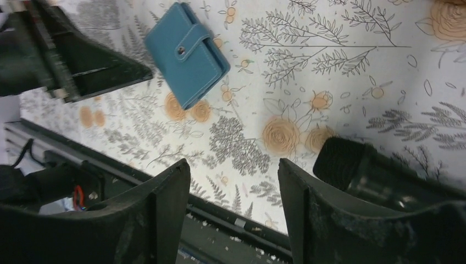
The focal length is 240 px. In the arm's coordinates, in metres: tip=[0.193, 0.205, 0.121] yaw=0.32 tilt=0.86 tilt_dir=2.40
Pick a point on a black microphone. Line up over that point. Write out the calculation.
Black microphone: at (356, 170)
Spot straight below the gripper: (289, 137)
Error right in the image ≈ 0.066 m
Error up in the image ≈ -0.013 m
Image right, in the arm's axes = (cos(yaw), sin(yaw)) = (cos(0.32), sin(0.32)) = (0.949, 0.315)
Image up, in the arm's axes = (-sin(yaw), cos(yaw)) = (-0.315, 0.949)
Move = error right × image right + error up × image up = 0.066 × (0.949, 0.315) + (-0.013) × (-0.315, 0.949) = (0.067, 0.008) m
Target = tip + move = (0.193, 0.205) + (0.067, 0.008) = (0.260, 0.213) m
Length of the move = √(0.067² + 0.008²) = 0.067 m
Lined up before moving (within 0.02 m)? 0.067 ≥ 0.02, so no
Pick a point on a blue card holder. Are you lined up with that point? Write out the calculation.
Blue card holder: at (191, 63)
Spot straight below the gripper: (289, 137)
Error right in the image ≈ -0.108 m
Error up in the image ≈ 0.080 m
Image right, in the arm's axes = (cos(yaw), sin(yaw)) = (cos(0.32), sin(0.32)) = (0.949, 0.315)
Image up, in the arm's axes = (-sin(yaw), cos(yaw)) = (-0.315, 0.949)
Move = error right × image right + error up × image up = -0.108 × (0.949, 0.315) + 0.080 × (-0.315, 0.949) = (-0.128, 0.042) m
Target = tip + move = (0.193, 0.205) + (-0.128, 0.042) = (0.065, 0.247) m
Length of the move = √((-0.128)² + 0.042²) = 0.135 m
Lined up (within 0.02 m)? 0.135 ≥ 0.02, so no
